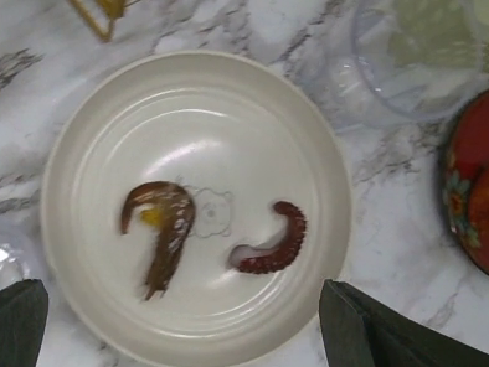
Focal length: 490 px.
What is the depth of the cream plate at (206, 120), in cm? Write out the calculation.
Real size: about 19.6 cm
Opposite edges: (120, 348), (273, 73)
Size in pixels = sqrt((273 - 120)^2 + (348 - 73)^2) = 315 px
Distance = focal length * real size / size in pixels = 490 * 19.6 / 315 = 30.5 cm
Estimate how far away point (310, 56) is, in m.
0.35
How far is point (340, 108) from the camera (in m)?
0.35
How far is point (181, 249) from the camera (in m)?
0.31
